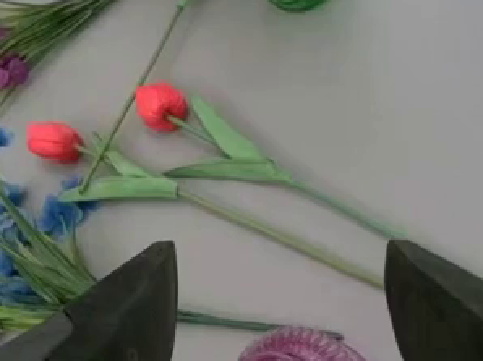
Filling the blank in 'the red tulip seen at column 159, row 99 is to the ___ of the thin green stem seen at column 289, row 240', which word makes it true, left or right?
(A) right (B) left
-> B
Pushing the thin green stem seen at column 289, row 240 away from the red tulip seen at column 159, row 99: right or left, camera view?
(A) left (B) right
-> B
